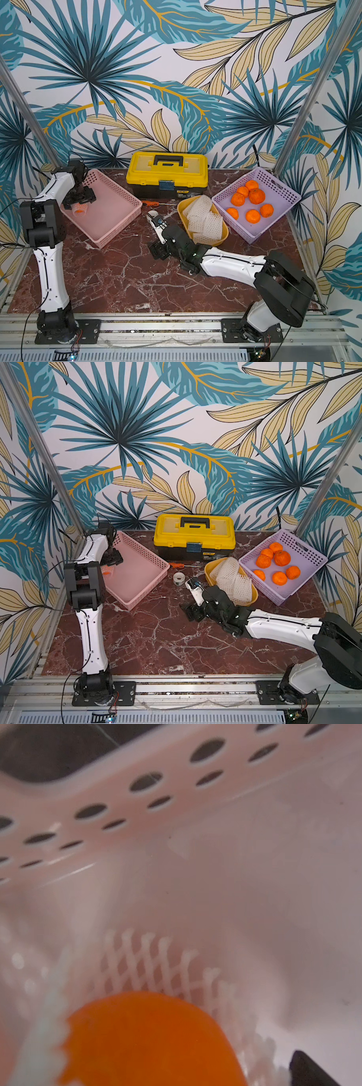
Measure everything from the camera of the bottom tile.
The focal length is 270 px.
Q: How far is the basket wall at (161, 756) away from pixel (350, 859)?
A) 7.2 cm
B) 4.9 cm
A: A
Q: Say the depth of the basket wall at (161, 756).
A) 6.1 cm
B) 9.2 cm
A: A
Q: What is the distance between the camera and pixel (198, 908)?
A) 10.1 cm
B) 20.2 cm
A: A
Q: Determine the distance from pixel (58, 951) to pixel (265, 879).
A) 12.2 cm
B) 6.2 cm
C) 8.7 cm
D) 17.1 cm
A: C
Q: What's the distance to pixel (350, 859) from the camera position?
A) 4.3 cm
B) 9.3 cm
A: B
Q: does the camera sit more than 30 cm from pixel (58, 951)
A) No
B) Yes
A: A
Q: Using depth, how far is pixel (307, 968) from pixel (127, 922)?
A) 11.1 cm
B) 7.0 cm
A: B
